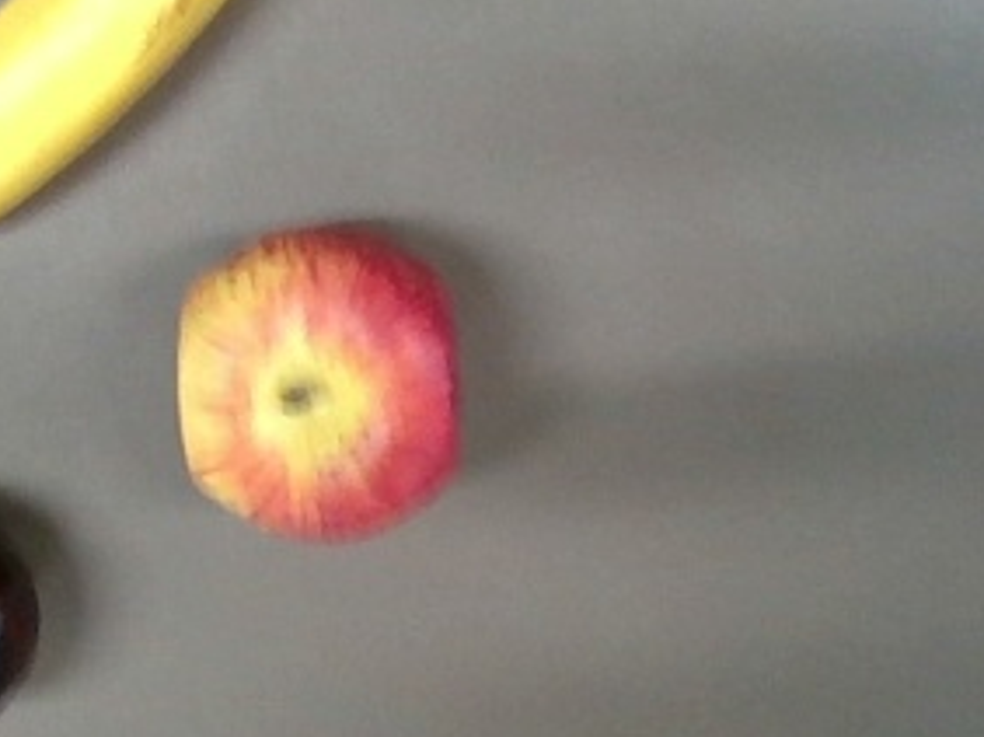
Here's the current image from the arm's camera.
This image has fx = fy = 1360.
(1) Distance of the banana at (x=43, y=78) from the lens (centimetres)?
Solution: 30.6 cm
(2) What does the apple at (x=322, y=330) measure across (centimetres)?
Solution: 6.0 cm
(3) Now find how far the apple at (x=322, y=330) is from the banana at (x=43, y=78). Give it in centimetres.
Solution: 8.8 cm
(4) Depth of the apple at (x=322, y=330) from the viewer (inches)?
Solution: 11.4 in
